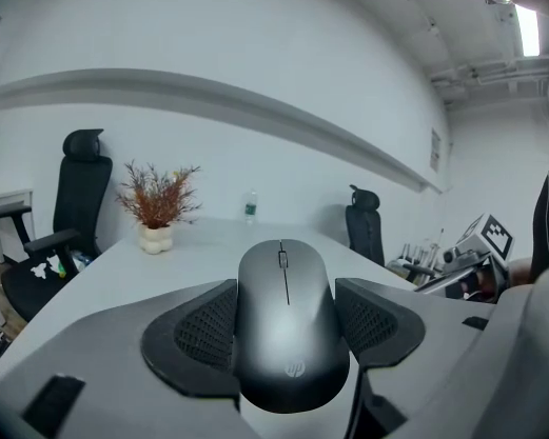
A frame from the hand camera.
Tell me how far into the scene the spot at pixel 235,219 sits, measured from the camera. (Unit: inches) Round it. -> 38
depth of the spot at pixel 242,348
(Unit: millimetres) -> 75
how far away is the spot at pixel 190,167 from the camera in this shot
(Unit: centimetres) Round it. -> 81
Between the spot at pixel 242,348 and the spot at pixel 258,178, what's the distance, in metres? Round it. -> 0.95
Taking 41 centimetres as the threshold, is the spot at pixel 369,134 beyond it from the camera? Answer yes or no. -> Yes
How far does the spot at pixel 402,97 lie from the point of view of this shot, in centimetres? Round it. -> 102
